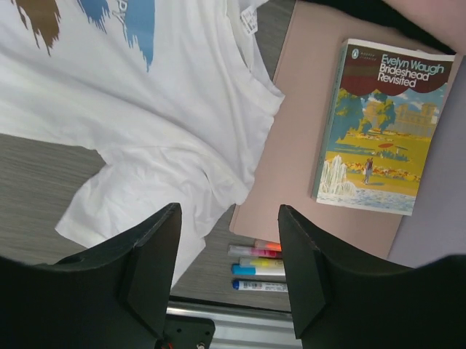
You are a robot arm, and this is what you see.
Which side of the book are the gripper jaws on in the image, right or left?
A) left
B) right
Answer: A
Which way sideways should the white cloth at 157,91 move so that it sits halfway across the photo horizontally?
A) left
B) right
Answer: B
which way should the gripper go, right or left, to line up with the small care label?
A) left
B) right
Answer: B
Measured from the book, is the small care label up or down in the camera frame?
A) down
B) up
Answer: B
